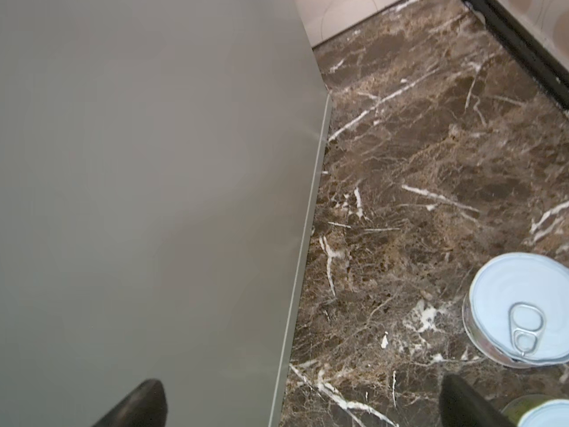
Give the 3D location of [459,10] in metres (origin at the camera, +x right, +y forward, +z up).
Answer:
(0.254, 0.424, 0.274)

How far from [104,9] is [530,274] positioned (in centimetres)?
30.5

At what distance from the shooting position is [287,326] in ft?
1.034

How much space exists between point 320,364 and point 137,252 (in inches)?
8.76

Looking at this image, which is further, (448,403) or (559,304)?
(559,304)

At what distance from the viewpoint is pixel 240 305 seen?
0.796 ft

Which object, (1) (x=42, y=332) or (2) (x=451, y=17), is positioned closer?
(1) (x=42, y=332)

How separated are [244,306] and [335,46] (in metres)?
0.436

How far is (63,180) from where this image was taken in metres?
0.130

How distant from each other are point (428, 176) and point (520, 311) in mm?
172

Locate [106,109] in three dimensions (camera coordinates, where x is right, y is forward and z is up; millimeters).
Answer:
(-83, 147, 46)

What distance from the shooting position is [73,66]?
0.441 ft

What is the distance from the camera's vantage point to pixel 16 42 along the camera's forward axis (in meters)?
0.118

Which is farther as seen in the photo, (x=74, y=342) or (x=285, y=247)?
(x=285, y=247)

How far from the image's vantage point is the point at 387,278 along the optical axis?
12.18 inches

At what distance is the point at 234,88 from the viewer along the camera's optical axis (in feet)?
0.783

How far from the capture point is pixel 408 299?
0.960 feet

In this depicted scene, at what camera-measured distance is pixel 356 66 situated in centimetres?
46.4

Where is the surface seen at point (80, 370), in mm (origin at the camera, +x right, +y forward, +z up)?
(-89, 134, -65)

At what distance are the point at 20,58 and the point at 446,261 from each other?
331 mm

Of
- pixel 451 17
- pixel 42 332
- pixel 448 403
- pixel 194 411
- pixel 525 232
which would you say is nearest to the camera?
pixel 448 403

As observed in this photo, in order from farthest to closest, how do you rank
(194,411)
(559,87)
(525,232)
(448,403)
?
(559,87)
(525,232)
(194,411)
(448,403)

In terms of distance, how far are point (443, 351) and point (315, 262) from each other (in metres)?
0.156
